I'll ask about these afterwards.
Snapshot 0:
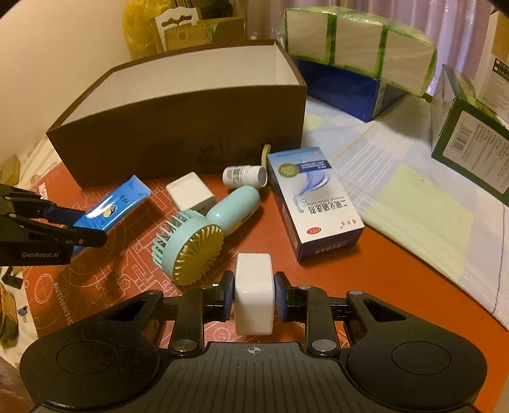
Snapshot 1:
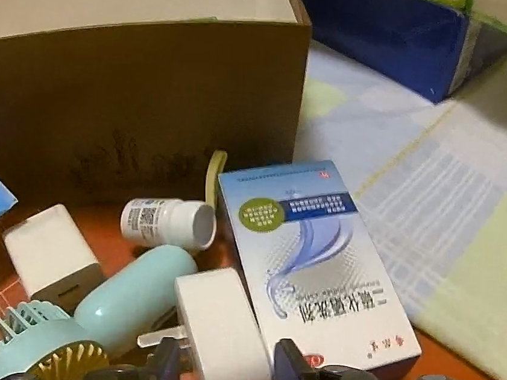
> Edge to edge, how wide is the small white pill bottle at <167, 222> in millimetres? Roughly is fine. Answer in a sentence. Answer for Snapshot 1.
A grasp on the small white pill bottle at <167, 222> requires a jaw opening of about 24 mm.
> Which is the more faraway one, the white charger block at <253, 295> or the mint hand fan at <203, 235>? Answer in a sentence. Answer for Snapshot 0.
Of the white charger block at <253, 295> and the mint hand fan at <203, 235>, the more distant from the viewpoint is the mint hand fan.
